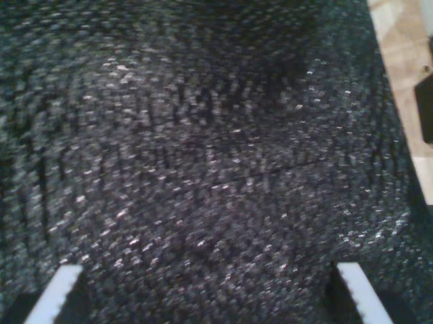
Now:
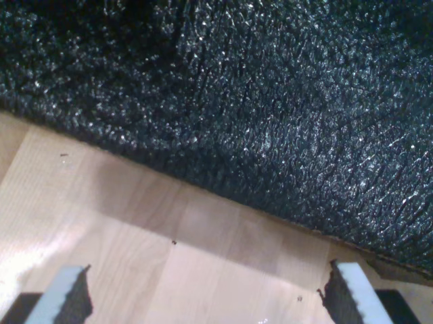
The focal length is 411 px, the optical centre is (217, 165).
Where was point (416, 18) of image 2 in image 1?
[216, 92]
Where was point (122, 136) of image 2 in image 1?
out of view
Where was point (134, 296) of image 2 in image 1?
out of view
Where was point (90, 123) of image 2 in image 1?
out of view
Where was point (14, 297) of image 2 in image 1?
out of view
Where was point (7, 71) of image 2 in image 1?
out of view
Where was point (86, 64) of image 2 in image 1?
out of view
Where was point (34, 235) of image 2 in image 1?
out of view
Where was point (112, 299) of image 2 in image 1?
out of view
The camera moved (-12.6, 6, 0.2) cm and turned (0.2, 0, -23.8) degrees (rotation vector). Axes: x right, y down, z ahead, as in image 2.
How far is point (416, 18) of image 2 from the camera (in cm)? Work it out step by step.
In image 1: (216, 92)
Lens distortion: small
Corrected for the turn = (216, 92) rotated by (-0.2, 0, 23.8) degrees = (245, 99)
Shift in x = 245 - 416 = -171 px
Pixels from centre = 245 - 217 = 28 px
Depth = (focal length * move right - pixels from centre * move ahead) / shift = (411 * (-12.6) - 28 * 0.2) / (-171) = (-5178.6 - 5.6) / (-171) = -5184.2 / (-171) = 30.3 cm
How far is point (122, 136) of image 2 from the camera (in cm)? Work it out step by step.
In image 1: out of view, so can't triangulate
Depth ≈ 22.8 cm
